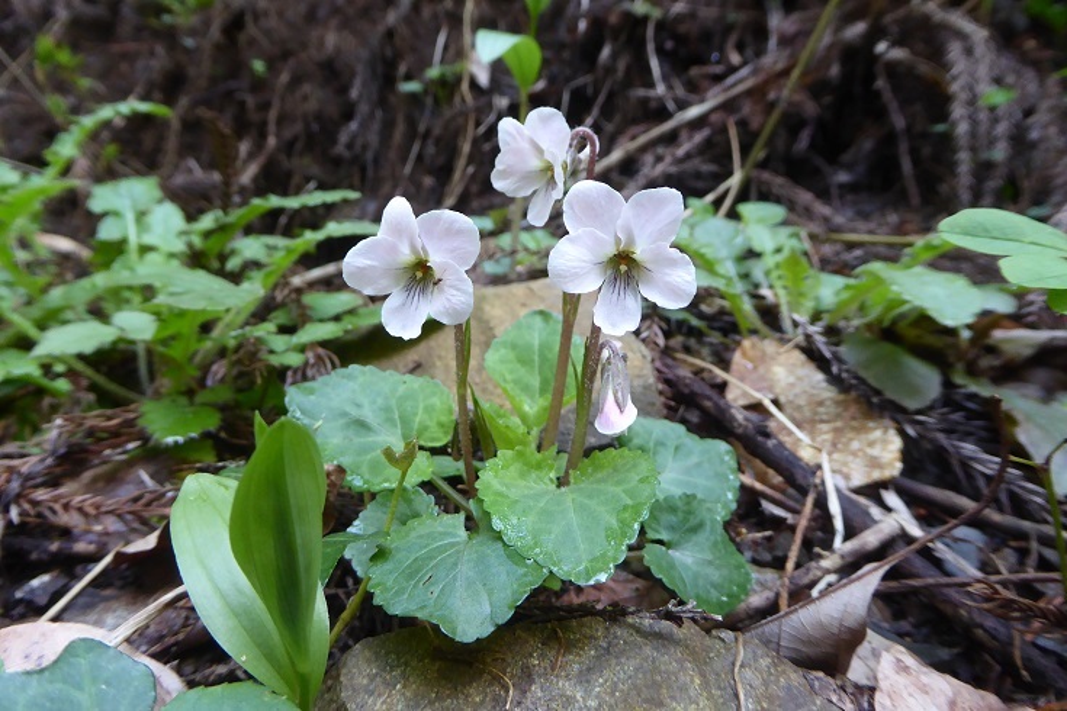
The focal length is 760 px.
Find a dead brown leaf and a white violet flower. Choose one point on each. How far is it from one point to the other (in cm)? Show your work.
Dead brown leaf: pixel (823, 626), depth ≈ 10.3 cm
White violet flower: pixel (623, 253), depth ≈ 9.8 cm
Offset in the image plane ≈ 5.7 cm
Depth offset = 10.3 − 9.8 = 0.5 cm
Total distance = √(offset in the image plane² + depth offset²) = √(5.7² + 0.5²) = 5.7 cm
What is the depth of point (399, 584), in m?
0.09
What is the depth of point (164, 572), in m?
0.12
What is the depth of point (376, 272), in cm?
10.0
